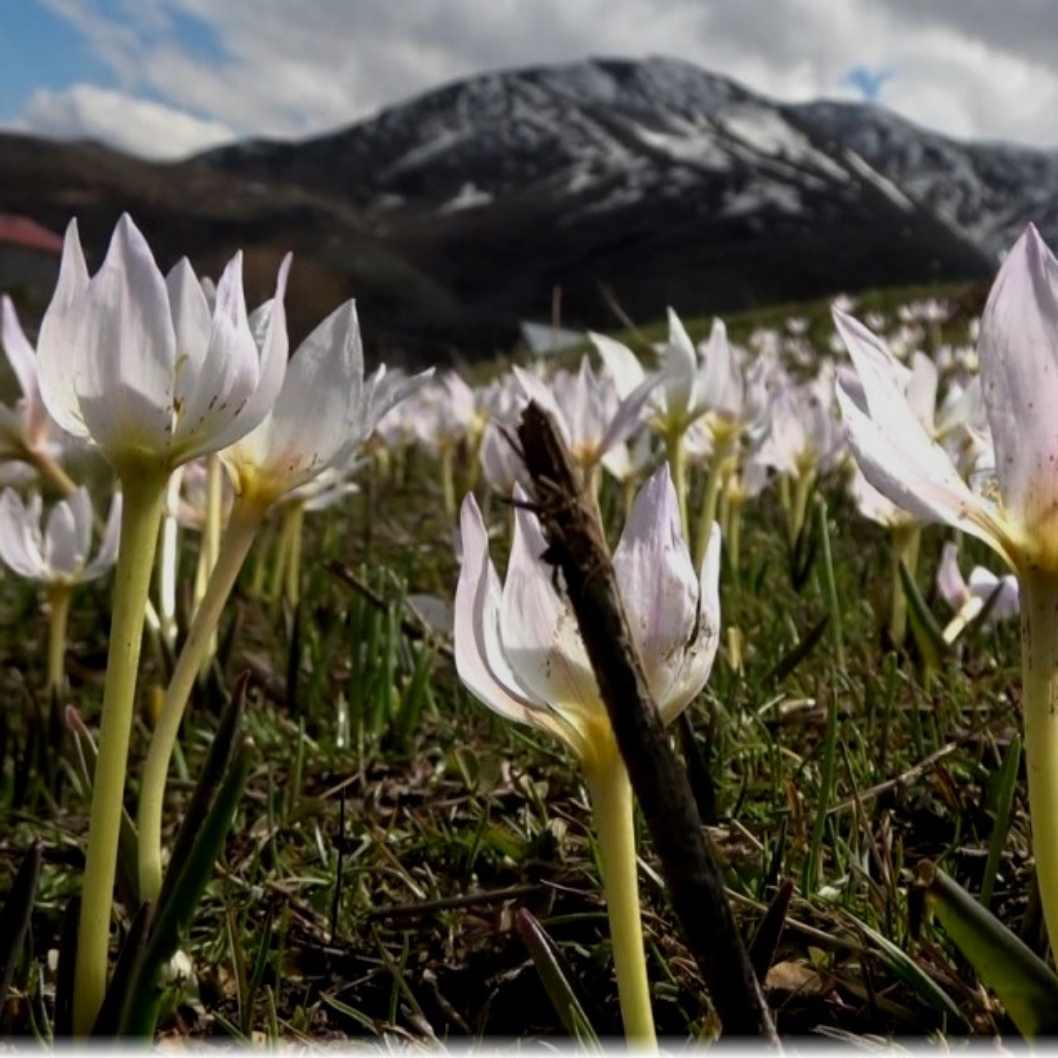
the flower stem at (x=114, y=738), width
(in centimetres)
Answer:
0.5 centimetres
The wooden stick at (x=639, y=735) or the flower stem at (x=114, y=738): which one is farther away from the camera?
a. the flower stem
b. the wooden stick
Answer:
a
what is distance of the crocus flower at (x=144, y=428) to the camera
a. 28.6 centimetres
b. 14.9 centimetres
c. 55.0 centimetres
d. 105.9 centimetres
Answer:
a
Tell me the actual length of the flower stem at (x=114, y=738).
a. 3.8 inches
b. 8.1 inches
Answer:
a
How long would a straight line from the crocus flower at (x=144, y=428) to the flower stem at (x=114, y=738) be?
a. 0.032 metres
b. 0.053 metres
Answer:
b
